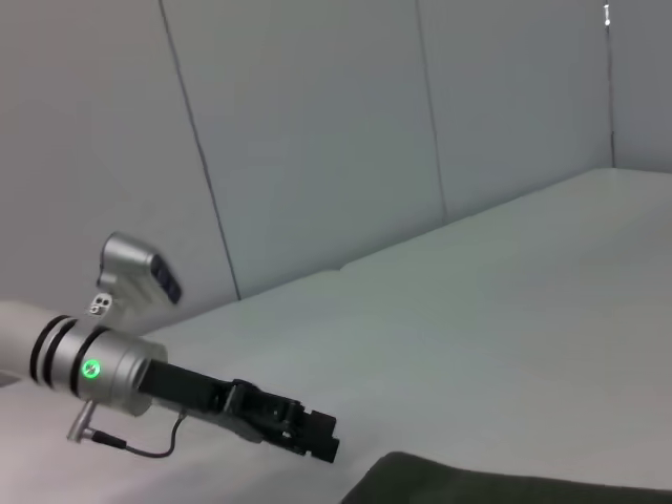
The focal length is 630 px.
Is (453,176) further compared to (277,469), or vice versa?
(453,176)

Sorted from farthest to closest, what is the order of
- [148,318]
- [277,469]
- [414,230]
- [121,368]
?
[414,230] > [148,318] > [277,469] > [121,368]

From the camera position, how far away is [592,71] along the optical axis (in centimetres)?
114.0

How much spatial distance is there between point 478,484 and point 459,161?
0.691 m

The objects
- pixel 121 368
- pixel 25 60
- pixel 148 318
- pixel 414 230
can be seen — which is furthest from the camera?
pixel 414 230

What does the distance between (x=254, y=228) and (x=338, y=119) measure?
0.208 metres

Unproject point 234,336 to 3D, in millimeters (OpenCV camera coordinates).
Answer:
(-139, 106, 824)

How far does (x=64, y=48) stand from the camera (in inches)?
30.42

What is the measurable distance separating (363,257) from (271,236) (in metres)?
0.153

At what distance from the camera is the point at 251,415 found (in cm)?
43.8

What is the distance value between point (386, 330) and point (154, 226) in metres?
0.359

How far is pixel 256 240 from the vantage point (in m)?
0.951

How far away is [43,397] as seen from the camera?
2.509 ft

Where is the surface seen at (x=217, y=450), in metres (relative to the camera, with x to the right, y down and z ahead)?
(-0.114, 0.180, 0.587)

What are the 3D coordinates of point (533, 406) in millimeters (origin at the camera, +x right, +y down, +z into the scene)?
(166, 132, 555)

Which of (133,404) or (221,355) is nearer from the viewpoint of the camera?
(133,404)

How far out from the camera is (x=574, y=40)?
1.106 m

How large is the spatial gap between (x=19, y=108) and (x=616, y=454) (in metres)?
0.733

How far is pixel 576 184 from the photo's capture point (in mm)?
1139

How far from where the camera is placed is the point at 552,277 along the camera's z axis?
798 millimetres

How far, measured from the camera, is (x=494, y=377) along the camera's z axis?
61.1cm

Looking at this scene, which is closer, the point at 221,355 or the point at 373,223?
the point at 221,355

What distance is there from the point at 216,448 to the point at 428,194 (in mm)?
611
